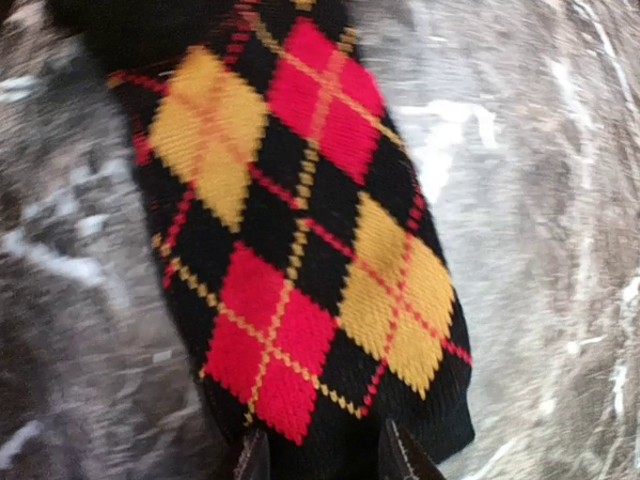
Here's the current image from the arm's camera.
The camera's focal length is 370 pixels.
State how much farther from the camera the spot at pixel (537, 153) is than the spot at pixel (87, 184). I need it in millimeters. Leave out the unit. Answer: 33
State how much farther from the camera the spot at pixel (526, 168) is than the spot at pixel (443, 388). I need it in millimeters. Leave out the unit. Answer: 20
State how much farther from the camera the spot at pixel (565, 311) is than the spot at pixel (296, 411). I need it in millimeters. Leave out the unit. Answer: 27
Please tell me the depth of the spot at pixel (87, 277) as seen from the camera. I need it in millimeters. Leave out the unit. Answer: 88
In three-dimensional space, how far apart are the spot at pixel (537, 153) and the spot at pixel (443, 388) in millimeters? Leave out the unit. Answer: 94
